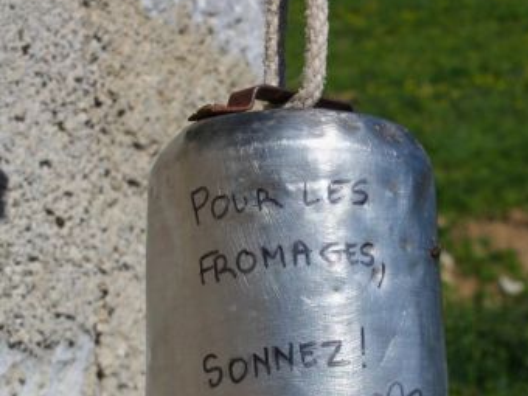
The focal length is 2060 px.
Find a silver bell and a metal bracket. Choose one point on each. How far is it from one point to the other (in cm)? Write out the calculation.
Silver bell: pixel (295, 361), depth ≈ 79.0 cm
Metal bracket: pixel (260, 95), depth ≈ 82.0 cm
Offset across the image ≈ 10.6 cm
Depth offset = 82.0 − 79.0 = 3.0 cm
Straight-line distance = √(offset across the image² + depth offset²) = √(10.6² + 3.0²) = 11.0 cm
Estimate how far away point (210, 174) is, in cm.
80.9
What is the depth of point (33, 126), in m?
0.881
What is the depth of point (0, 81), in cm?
85.8
